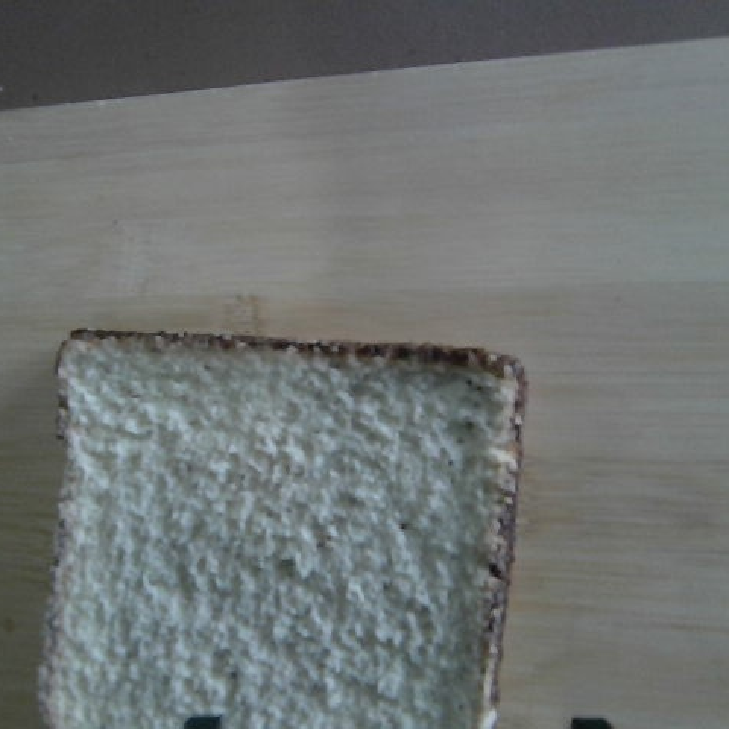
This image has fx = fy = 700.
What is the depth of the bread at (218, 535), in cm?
16.7
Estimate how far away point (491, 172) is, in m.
0.166
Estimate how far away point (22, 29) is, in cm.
21.1
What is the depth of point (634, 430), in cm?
15.4
